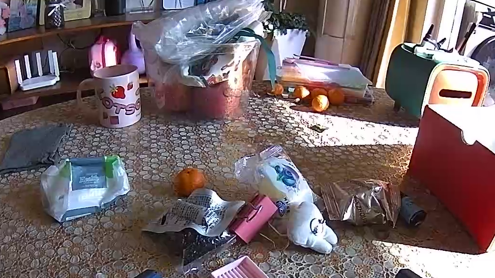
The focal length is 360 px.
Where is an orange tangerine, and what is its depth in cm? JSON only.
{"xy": [189, 180], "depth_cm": 41.8}
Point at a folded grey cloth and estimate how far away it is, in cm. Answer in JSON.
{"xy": [33, 149], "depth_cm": 47.7}
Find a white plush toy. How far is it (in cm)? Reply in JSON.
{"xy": [306, 220], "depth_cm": 36.2}
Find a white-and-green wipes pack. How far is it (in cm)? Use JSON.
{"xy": [85, 187], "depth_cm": 38.1}
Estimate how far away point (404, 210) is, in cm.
41.7
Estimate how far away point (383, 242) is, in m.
0.39
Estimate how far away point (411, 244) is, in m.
0.39
